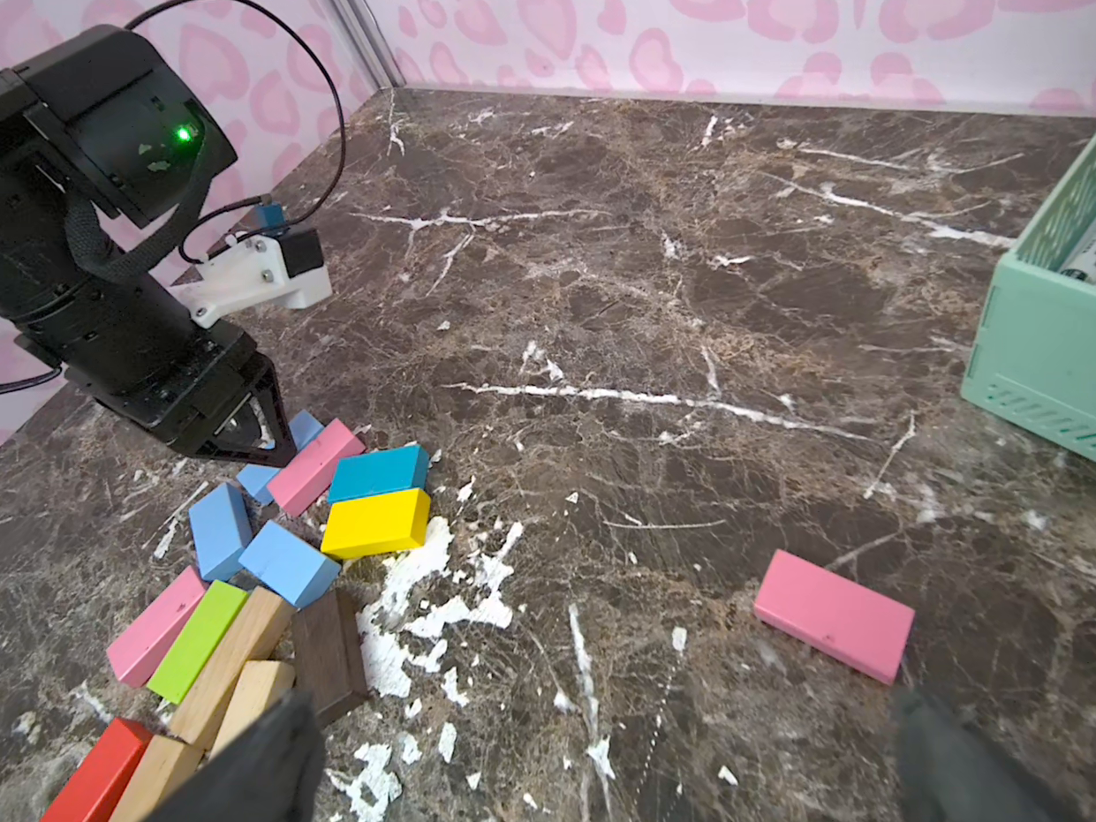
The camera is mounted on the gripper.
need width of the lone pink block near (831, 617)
Roughly 3.1 cm.
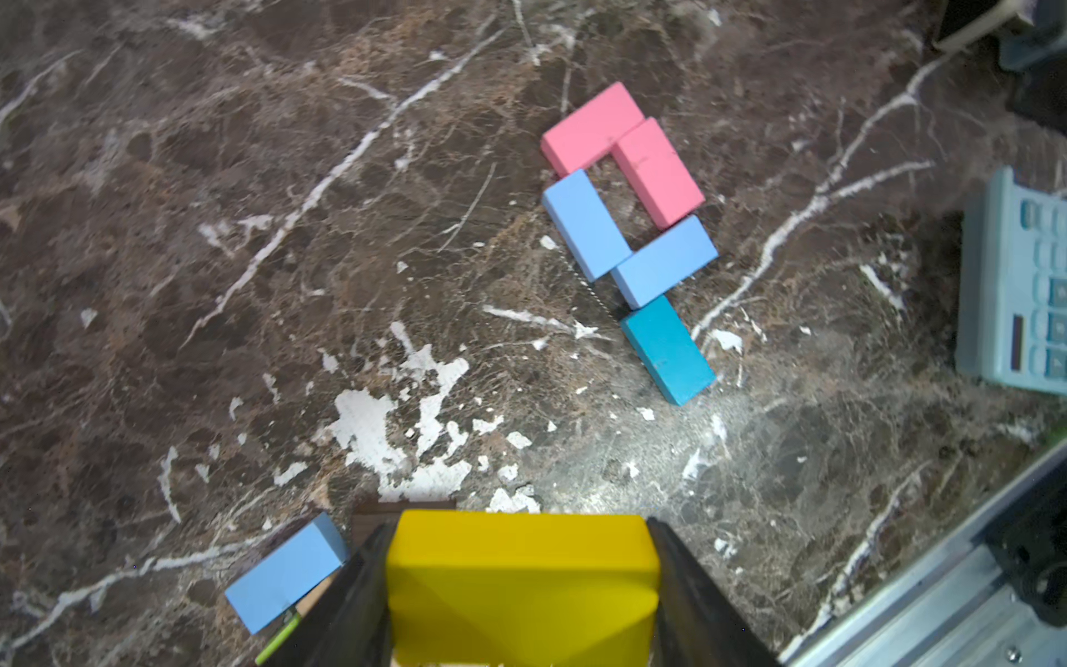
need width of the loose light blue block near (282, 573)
Roughly 3.0 cm.
